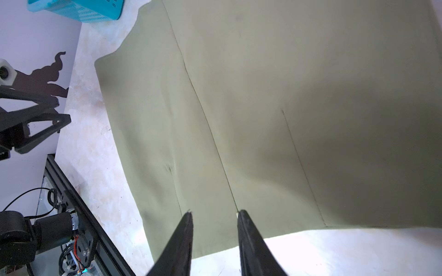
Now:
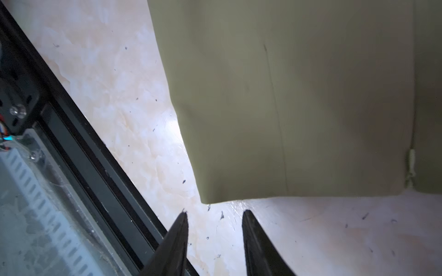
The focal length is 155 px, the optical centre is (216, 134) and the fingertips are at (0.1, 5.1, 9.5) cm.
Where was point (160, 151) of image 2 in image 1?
[145, 251]
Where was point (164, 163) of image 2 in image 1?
[148, 259]
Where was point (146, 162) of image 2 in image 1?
[141, 261]
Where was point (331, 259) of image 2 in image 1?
out of view
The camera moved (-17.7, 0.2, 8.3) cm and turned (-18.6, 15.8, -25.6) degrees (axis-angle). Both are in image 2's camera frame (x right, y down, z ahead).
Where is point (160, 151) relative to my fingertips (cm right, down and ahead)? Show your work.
Match in image 1: (145, 251)
Lens distortion: small
Corrected for the turn = (145, 251) rotated by (18.6, -15.8, 25.6) degrees = (63, 152)
Parallax in x = 63 - 160 = -97 px
Pixels from centre = 63 - 216 = -153 px
Depth = (focal length · move right - pixels from centre · move ahead) / parallax = (155 · (-17.7) - (-153) · 8.3) / (-97) = (-2743.5 - (-1269.9)) / (-97) = -1473.6 / (-97) = 15.2 cm
Right of the camera ≈ -5.5 cm
Down from the camera ≈ 1.5 cm
From the fingertips = (right, down, depth) - fingertips = (-5.5, 1.5, 15.2) - (0.1, 5.1, 9.5) = (-5.6, -3.6, 5.7) cm
Would the fingertips close on that exact spot? no
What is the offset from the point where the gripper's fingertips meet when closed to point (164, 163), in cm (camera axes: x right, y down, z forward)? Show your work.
Match in image 1: (148, 259)
Lens distortion: small
Corrected for the turn = (148, 259) rotated by (18.6, -15.8, 25.6) degrees = (65, 159)
Parallax in x = 65 - 164 = -99 px
Pixels from centre = 65 - 216 = -151 px
Depth = (focal length · move right - pixels from centre · move ahead) / parallax = (155 · (-17.7) - (-151) · 8.3) / (-99) = (-2743.5 - (-1253.3)) / (-99) = -1490.2 / (-99) = 15.1 cm
Right of the camera ≈ -5.1 cm
Down from the camera ≈ 2.6 cm
From the fingertips = (right, down, depth) - fingertips = (-5.1, 2.6, 15.1) - (0.1, 5.1, 9.5) = (-5.2, -2.5, 5.6) cm
Would the fingertips close on that exact spot? no
